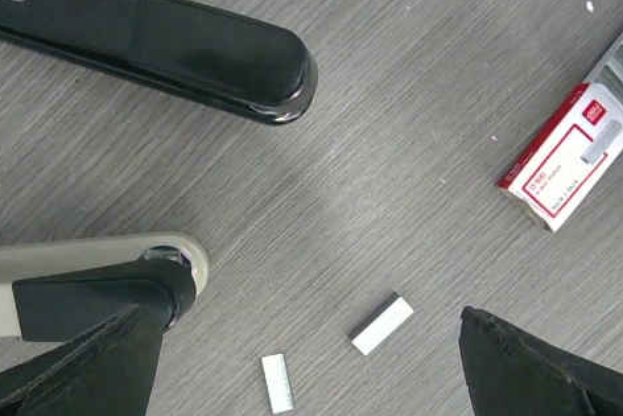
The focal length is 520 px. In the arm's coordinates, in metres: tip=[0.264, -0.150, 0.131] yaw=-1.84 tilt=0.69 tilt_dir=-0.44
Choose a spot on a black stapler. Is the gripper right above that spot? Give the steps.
Black stapler: pixel (229, 61)
Going straight down, the gripper lands at: (276, 241)
Gap right in the image ≈ -0.021 m
Gap up in the image ≈ 0.075 m
Image right, in the arm's axes = (cos(yaw), sin(yaw)) = (cos(-1.84), sin(-1.84)) = (-0.266, -0.964)
Image up, in the arm's axes = (-sin(yaw), cos(yaw)) = (0.964, -0.266)
Move = gap right · image right + gap up · image up = -0.021 · (-0.266, -0.964) + 0.075 · (0.964, -0.266) = (0.078, 0.000) m
Target = tip + move = (0.264, -0.150) + (0.078, 0.000) = (0.342, -0.150) m
Length of the move = √(0.078² + 0.000²) = 0.078 m
Lined up (within 0.02 m)? 0.078 ≥ 0.02, so no
